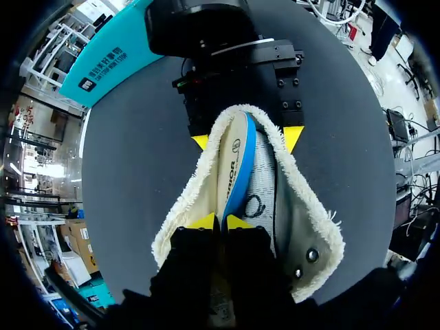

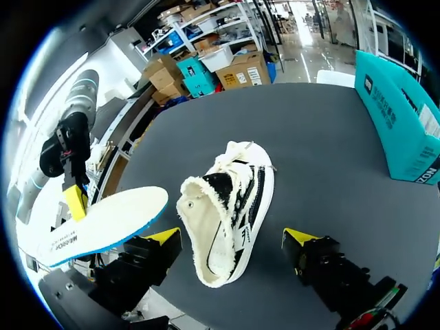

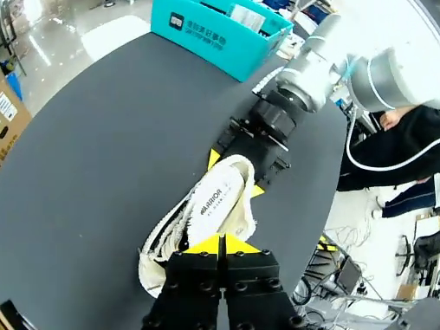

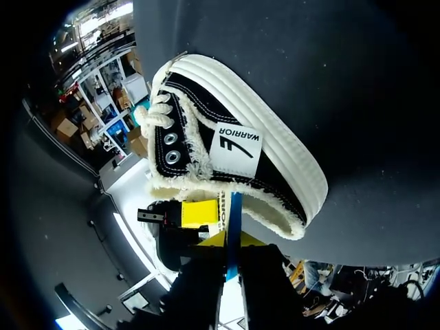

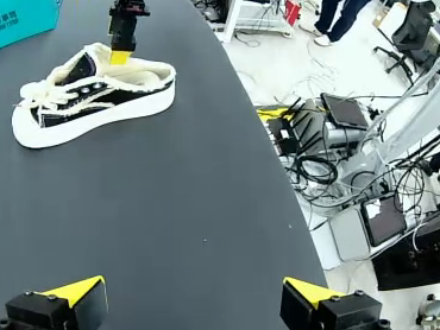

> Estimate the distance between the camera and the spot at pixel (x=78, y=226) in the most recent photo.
0.274 metres
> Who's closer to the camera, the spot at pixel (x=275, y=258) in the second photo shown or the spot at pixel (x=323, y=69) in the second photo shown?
The spot at pixel (x=275, y=258) in the second photo shown
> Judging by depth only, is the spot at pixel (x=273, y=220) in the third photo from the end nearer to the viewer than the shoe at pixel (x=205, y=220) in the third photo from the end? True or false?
False
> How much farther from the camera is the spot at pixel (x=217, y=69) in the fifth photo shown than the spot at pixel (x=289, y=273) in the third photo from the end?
0.152 metres
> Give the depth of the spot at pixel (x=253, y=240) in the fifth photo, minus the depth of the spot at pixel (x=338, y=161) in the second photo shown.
0.096 metres
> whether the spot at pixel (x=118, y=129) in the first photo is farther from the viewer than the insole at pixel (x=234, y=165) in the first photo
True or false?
True
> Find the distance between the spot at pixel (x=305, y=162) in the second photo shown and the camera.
0.250 metres
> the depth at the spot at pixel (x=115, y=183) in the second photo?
1.024 metres
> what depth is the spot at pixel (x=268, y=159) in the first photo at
0.121 metres
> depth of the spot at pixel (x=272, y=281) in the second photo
0.178 metres
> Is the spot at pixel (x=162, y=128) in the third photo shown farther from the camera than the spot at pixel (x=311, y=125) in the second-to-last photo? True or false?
True
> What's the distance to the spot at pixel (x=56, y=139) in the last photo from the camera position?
0.303 metres
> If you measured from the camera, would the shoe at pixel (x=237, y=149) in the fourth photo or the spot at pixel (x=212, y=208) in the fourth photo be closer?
The shoe at pixel (x=237, y=149) in the fourth photo
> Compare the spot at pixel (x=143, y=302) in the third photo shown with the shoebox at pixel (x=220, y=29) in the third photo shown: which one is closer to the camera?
The spot at pixel (x=143, y=302) in the third photo shown
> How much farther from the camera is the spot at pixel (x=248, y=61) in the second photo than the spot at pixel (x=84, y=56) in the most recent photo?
0.835 metres
